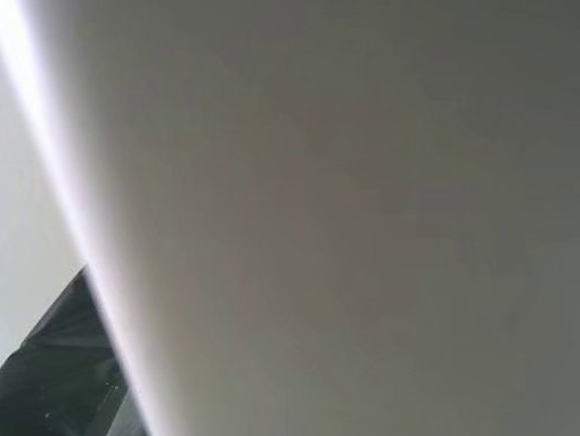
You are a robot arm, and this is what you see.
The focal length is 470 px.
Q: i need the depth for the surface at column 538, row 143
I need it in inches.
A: Roughly 1.5 in from the viewpoint.
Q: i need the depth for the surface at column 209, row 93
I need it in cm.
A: I'd estimate 4.0 cm.
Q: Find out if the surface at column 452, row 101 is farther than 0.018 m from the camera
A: Yes.
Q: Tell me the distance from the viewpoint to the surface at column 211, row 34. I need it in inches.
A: Around 1.5 in.
